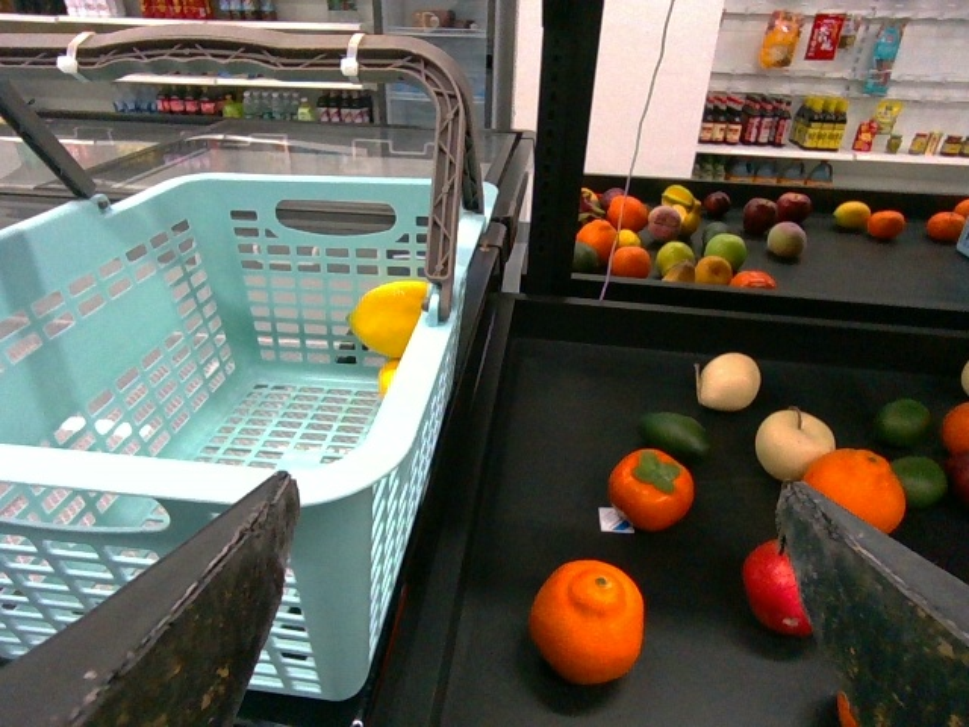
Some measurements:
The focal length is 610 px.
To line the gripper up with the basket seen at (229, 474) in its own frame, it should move 8.6 centimetres to the left and 5.0 centimetres down.
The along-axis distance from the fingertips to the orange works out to 21.5 centimetres.
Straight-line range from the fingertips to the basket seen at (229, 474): 11.9 centimetres.
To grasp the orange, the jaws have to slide right.
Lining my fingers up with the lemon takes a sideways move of 8.1 centimetres to the left.
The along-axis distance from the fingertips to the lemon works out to 35.8 centimetres.
